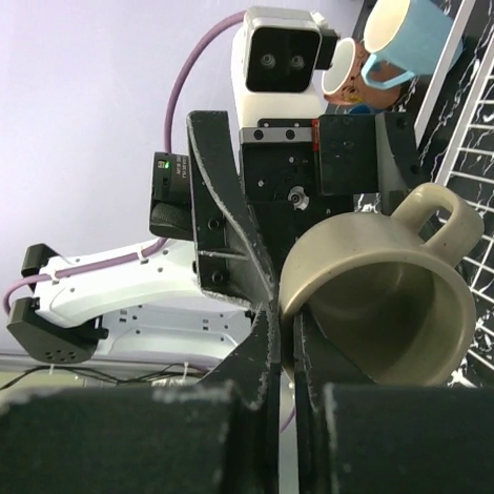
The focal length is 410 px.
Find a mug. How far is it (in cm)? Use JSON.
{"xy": [385, 291], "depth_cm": 17.5}
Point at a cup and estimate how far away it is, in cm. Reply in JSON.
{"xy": [345, 88], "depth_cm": 58.3}
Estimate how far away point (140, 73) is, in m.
0.697
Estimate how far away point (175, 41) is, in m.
0.701
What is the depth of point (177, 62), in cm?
71.3
